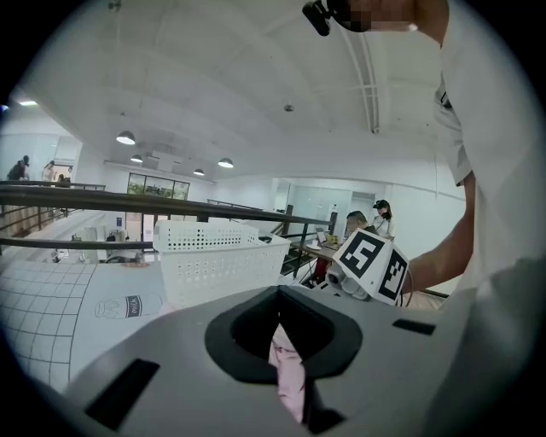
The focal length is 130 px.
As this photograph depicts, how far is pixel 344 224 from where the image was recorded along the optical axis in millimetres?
4484

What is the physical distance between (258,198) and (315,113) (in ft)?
11.132

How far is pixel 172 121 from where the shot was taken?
3.079 m

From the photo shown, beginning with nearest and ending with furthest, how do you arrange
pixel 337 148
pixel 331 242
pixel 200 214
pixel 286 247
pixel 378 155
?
pixel 286 247 < pixel 200 214 < pixel 331 242 < pixel 378 155 < pixel 337 148

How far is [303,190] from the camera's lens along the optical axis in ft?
17.686

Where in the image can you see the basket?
(218, 265)

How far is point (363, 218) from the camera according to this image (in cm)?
124.8

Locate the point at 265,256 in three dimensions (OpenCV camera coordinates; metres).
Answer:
(-0.020, 0.096, 0.329)

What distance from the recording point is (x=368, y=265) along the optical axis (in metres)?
0.132

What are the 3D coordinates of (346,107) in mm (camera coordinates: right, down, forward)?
(1653, -2518, 2117)

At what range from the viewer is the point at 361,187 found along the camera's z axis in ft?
13.226

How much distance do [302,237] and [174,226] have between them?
5.300 feet

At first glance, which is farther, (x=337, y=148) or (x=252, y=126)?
(x=252, y=126)

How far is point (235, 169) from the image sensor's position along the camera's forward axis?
5353 mm

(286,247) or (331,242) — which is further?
(331,242)

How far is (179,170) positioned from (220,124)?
11.611 ft

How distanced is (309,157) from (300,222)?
8.671 ft

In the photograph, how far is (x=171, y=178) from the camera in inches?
226.69
